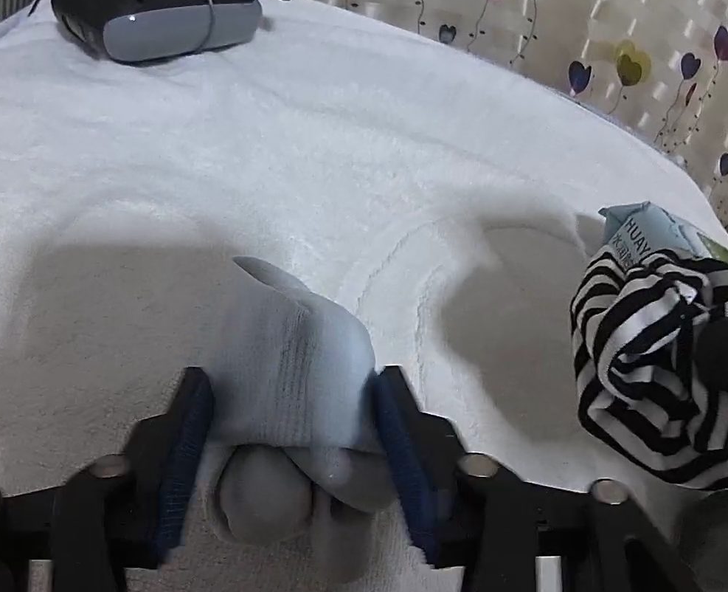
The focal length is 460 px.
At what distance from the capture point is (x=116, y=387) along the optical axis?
125 millimetres

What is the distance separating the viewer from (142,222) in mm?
164

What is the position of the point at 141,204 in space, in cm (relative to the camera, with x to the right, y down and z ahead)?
(-9.2, -3.8, 16.9)

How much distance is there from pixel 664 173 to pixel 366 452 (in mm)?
510

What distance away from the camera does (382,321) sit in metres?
0.177

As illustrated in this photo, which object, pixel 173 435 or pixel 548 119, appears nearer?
pixel 173 435

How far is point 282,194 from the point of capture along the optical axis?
0.200 meters

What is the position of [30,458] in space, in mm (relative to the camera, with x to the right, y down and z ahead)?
(-95, 51, 101)

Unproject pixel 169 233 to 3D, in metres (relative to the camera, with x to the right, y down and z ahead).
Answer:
(-0.076, -0.024, 0.166)

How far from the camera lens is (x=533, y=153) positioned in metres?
0.316

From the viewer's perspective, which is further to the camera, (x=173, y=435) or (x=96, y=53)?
(x=96, y=53)

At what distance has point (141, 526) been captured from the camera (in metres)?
0.064

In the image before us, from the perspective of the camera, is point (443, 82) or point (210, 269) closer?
point (210, 269)

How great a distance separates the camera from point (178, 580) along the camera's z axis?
10.0 cm

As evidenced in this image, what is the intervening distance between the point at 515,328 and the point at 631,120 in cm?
67.6

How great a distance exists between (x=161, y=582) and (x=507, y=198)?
255 millimetres

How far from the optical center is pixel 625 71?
1.942 ft

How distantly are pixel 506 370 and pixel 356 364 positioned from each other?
0.093 metres

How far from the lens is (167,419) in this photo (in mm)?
91

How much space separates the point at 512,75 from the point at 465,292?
0.322 meters

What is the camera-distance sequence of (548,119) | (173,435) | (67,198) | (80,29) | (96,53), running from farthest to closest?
(548,119) → (96,53) → (80,29) → (67,198) → (173,435)

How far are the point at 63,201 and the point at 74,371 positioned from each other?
80 millimetres

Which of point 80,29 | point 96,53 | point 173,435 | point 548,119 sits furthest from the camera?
point 548,119
